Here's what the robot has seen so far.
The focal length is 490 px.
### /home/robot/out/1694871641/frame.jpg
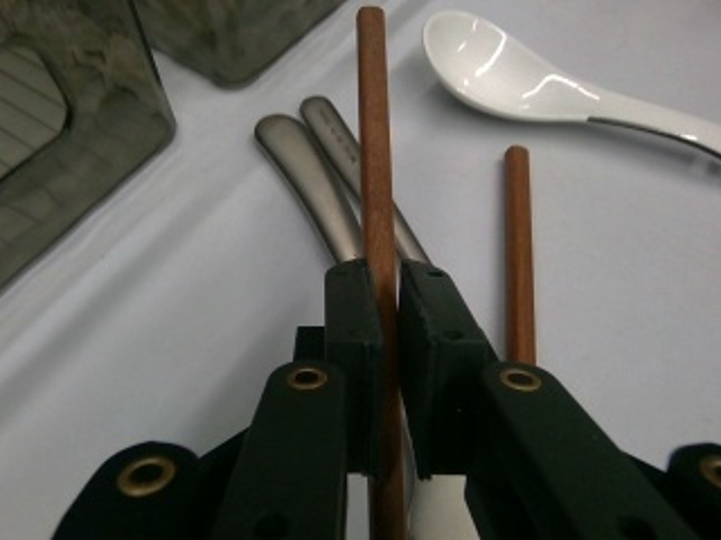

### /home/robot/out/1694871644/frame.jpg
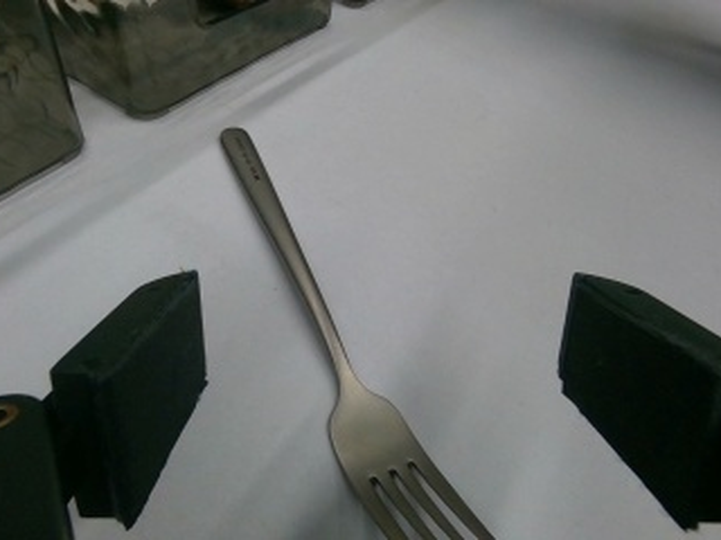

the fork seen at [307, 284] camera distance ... 16.8 cm
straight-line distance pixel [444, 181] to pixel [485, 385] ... 9.9 cm
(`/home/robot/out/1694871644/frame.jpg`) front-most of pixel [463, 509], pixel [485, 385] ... pixel [463, 509]
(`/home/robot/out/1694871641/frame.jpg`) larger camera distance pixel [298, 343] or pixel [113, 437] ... pixel [113, 437]
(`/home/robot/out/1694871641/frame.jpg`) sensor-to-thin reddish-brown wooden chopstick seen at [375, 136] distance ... 11.5 cm
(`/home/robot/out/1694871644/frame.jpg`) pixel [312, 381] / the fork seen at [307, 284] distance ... 3.5 cm
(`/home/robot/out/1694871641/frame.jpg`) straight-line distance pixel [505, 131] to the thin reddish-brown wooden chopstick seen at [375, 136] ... 9.0 cm
